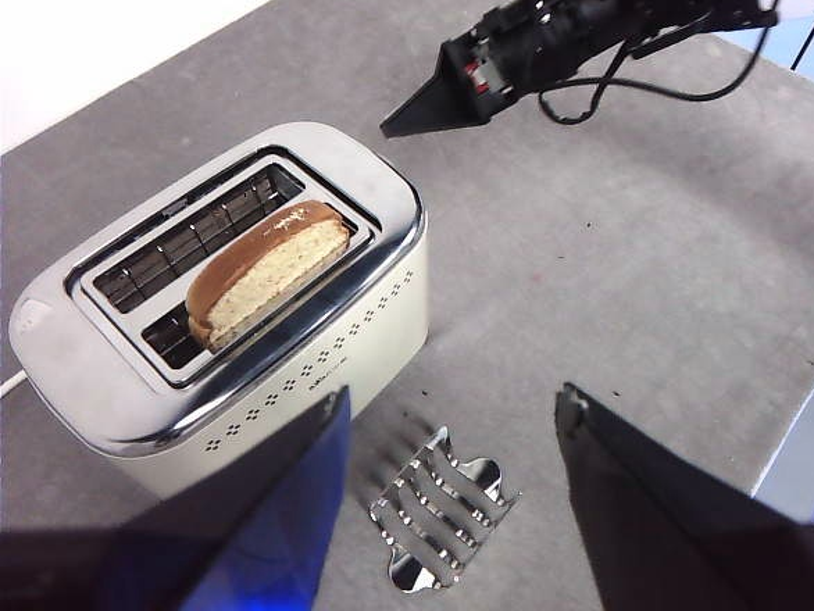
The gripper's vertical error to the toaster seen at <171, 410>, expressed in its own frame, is 11.6 centimetres down.
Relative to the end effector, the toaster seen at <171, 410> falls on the left.
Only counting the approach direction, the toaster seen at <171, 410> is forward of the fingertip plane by 19.2 centimetres.
